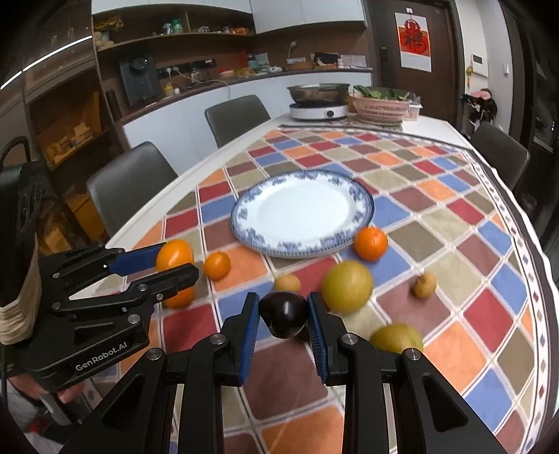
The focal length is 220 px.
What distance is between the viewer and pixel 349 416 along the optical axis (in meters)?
0.043

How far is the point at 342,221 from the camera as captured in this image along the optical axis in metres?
0.293

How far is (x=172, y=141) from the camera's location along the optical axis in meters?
0.956

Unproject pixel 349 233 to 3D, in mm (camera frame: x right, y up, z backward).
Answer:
(84, 10, -262)

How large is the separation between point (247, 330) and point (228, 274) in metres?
0.184

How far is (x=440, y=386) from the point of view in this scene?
4.5 cm

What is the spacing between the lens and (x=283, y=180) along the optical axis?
0.391 m

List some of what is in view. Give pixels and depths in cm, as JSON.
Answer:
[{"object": "checked cloth", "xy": [454, 244], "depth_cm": 23.2}, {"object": "table", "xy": [217, 163], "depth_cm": 54.7}, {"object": "cooker", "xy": [318, 111], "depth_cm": 69.2}, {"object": "blue-rimmed plate", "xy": [363, 202], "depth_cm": 30.4}]

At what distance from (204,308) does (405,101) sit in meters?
0.825

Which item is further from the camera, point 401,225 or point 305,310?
point 401,225

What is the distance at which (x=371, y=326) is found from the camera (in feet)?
0.603

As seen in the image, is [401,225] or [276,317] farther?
[401,225]

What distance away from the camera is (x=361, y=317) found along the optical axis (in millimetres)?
192

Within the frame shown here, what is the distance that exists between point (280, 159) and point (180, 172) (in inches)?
32.46

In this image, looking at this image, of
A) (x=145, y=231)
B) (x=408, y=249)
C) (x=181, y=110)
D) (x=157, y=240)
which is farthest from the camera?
(x=181, y=110)

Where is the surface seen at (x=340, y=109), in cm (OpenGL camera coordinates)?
(22.1, 50.3, -69.7)

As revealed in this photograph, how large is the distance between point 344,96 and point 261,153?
47.6cm

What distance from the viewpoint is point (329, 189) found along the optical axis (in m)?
0.356
